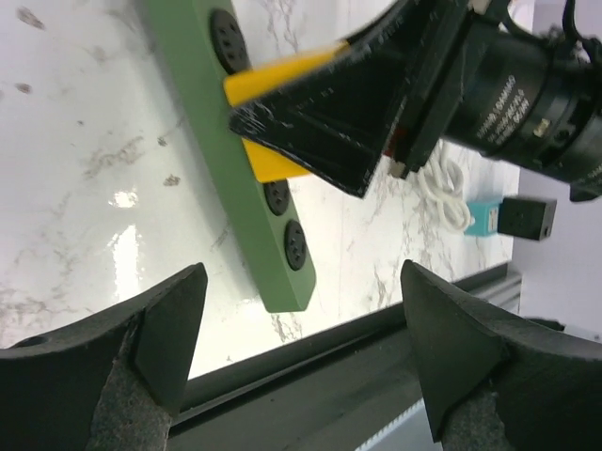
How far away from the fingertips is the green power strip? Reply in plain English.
5.5 inches from the fingertips.
